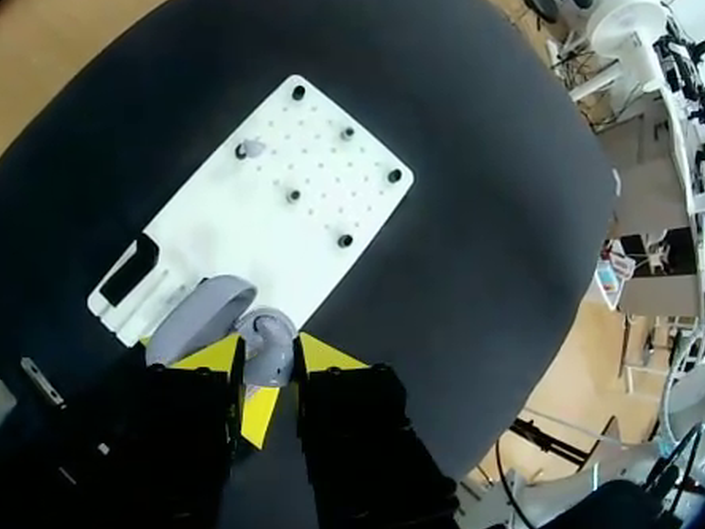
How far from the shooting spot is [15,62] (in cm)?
63.3

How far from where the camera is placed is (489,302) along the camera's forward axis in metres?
0.367

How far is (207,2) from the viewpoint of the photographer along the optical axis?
258mm

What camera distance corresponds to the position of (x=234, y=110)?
27.3 cm

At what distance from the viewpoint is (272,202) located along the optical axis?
281 millimetres

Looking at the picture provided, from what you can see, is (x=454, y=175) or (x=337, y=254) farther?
(x=454, y=175)

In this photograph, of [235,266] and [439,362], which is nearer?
[235,266]

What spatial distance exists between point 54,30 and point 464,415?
1.738 meters

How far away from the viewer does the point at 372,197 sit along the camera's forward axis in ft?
1.020

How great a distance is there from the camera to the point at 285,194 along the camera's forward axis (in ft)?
0.933

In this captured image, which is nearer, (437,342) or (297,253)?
(297,253)

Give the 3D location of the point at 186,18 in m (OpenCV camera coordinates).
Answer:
(-0.165, -0.259, 0.252)

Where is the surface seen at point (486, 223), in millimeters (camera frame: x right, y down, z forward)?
(156, -42, 364)

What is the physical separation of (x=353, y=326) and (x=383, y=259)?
0.224 feet

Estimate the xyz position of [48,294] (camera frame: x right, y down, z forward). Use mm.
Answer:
(-276, 41, 218)

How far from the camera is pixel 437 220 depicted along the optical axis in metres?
0.341

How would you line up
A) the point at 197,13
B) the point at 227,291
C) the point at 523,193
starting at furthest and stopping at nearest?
the point at 523,193 > the point at 197,13 > the point at 227,291

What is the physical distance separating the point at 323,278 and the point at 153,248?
0.481ft

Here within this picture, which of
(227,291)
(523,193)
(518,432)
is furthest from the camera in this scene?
(518,432)

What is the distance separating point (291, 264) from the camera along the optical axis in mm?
287

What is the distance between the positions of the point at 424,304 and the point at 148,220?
0.274 meters

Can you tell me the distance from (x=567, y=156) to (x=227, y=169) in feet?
1.586

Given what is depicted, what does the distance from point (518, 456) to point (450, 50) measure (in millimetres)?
1730
